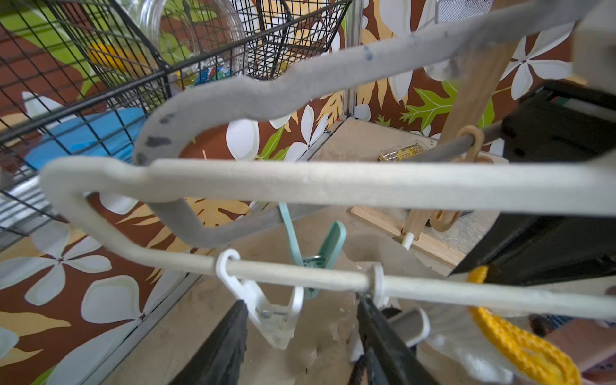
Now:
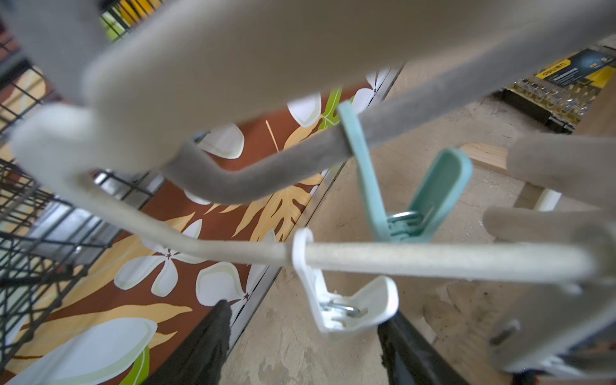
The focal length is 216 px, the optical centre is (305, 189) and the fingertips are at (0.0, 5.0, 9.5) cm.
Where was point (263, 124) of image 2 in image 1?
[200, 152]
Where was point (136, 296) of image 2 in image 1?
[5, 300]
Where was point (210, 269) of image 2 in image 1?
[106, 281]
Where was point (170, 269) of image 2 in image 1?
[57, 275]
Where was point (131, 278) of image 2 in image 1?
[4, 278]
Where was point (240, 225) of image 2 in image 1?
[153, 240]
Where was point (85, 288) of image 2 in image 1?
out of view
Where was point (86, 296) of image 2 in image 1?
out of view
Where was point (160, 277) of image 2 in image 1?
[41, 282]
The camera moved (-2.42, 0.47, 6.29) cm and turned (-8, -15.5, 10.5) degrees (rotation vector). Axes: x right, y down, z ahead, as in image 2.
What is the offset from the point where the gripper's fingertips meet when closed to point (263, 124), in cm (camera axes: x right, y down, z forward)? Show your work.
Match in image 1: (200, 152)
Lens distortion: small, but non-square pixels can throw off triangulation
Depth by eye ≈ 30.9 cm
Right of the camera ≈ -6.0 cm
Down from the camera ≈ -8.7 cm
From the fingertips = (right, down, depth) - fingertips = (-6.0, -8.7, 30.9) - (0.0, 5.0, 9.5) = (-6.0, -13.7, 21.4) cm
Between the fingers? no
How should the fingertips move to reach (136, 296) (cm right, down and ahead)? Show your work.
Match in image 1: (5, 300)
Lens distortion: small, but non-square pixels can throw off triangulation
Depth by eye ≈ 24.3 cm
Right of the camera ≈ -19.1 cm
Down from the camera ≈ 11.3 cm
From the fingertips = (right, down, depth) - fingertips = (-19.1, 11.3, 24.3) - (0.0, 5.0, 9.5) = (-19.1, 6.3, 14.8) cm
Between the fingers? no
